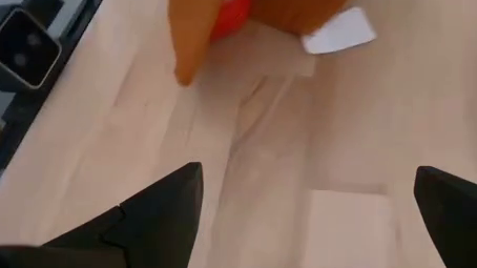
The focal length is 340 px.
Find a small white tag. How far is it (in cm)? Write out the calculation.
Position in the image: (346, 31)
Opposite edges: (306, 48), (368, 21)
Apparent size = sqrt((368 - 306)^2 + (48 - 21)^2) = 68 px
Physical size ≈ 5.1 cm
Depth = focal length * physical size / apparent size = 340 * 5.1 / 68 = 25.5 cm
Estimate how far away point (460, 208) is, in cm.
8.7
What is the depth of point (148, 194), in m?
0.081
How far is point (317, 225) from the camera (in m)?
0.180
